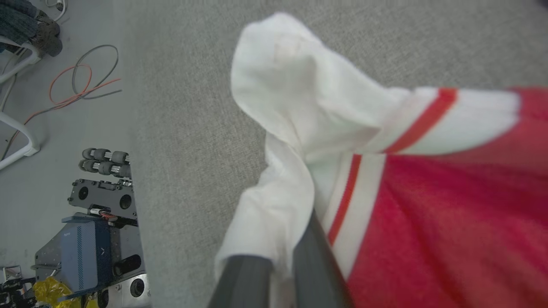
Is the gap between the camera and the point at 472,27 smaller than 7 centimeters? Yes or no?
No.

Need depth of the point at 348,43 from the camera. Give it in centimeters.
10.0 centimeters.

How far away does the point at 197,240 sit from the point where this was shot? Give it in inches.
4.4 inches.

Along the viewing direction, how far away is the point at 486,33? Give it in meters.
0.080 meters.

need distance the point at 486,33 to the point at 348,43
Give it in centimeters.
5.4 centimeters.

